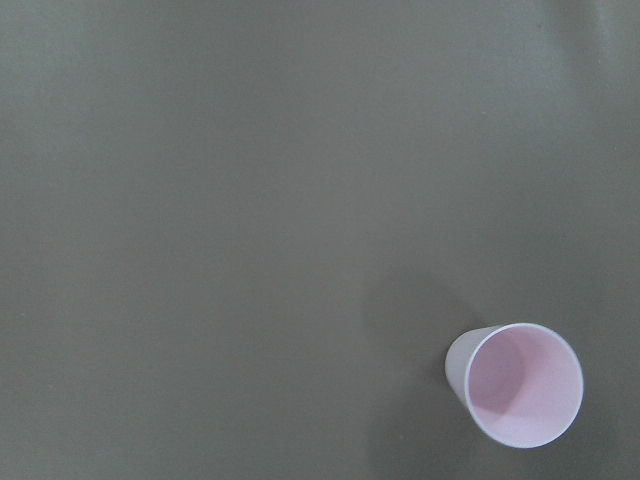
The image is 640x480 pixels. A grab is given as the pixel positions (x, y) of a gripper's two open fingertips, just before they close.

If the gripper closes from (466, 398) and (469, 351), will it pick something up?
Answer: No

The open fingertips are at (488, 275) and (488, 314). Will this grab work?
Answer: No

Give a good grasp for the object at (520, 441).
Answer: [[495, 446], [538, 321]]

